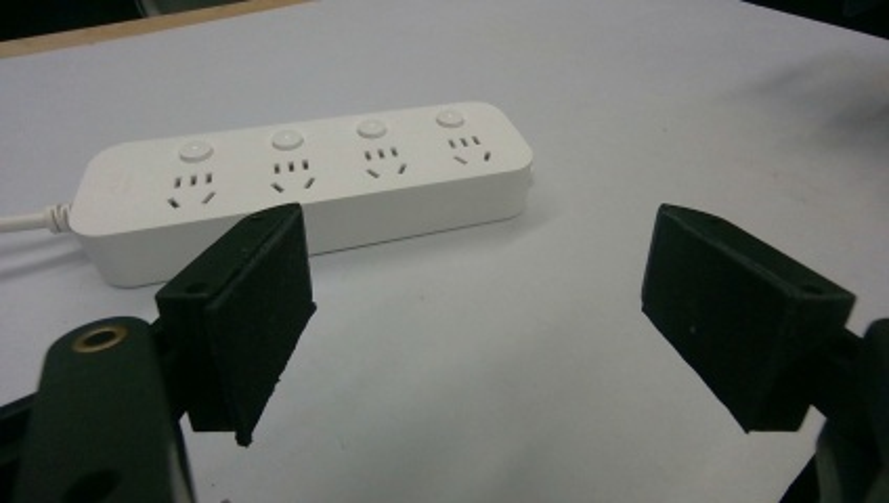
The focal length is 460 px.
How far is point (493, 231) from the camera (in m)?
0.227
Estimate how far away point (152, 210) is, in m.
0.184
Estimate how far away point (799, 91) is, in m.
0.354
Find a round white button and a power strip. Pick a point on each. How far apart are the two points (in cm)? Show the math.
Round white button: at (196, 151), depth ≈ 21.0 cm
Power strip: at (399, 172), depth ≈ 21.0 cm
Offset across the image ≈ 9.5 cm
Depth offset = 21.0 - 21.0 = 0.0 cm
Straight-line distance = √(offset across the image² + depth offset²) = √(9.5² + 0.0²) = 9.5 cm
